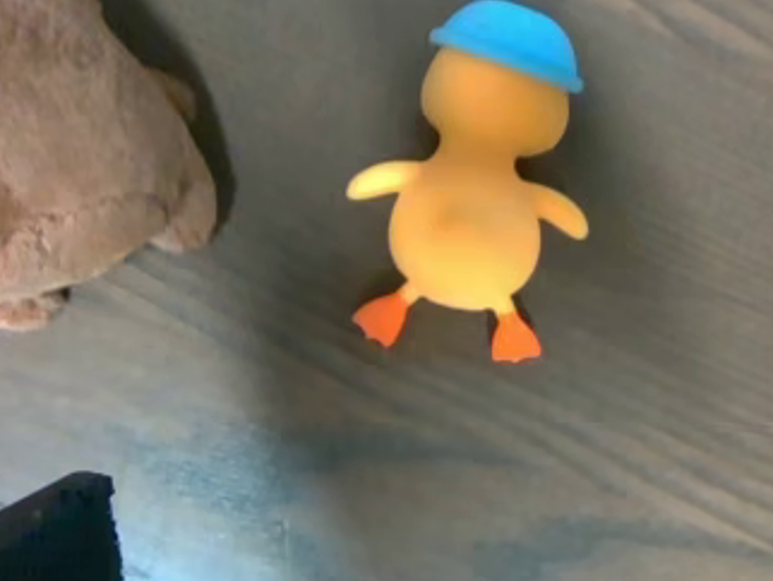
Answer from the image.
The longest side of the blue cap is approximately 4.2 centimetres.
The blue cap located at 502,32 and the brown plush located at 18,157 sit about 14.2 centimetres from each other.
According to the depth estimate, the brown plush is 18.4 centimetres from the camera.
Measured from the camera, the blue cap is 24.9 centimetres away.
